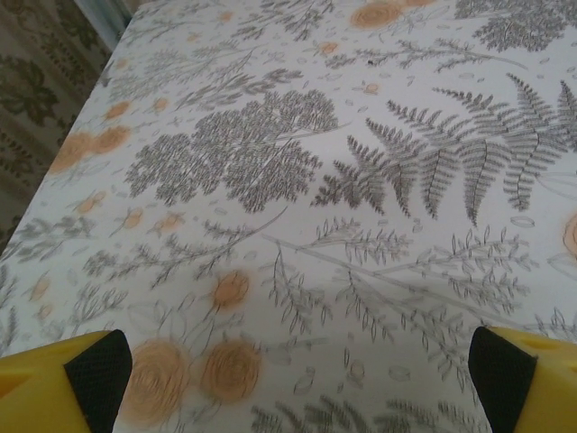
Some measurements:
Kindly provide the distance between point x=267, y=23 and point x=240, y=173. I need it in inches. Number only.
7.2
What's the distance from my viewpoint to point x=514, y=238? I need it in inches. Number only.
6.2
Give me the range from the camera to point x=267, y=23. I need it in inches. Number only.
12.9
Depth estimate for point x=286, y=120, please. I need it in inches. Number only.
9.6
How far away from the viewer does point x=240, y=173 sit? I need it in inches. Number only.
8.9
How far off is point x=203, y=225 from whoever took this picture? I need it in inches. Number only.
8.3
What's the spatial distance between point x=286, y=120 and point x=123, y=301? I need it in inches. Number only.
6.0
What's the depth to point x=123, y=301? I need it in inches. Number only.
7.7
